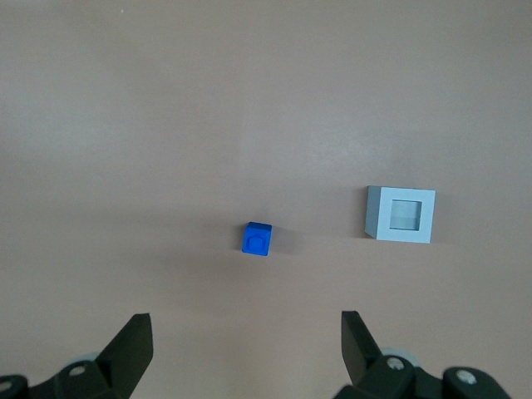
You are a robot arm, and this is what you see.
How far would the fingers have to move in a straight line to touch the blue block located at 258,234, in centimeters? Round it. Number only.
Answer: 41
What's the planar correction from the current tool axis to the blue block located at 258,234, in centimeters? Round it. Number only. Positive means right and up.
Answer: (-1, -6)
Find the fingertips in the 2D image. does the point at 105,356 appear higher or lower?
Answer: lower
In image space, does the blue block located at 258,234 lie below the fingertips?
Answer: no
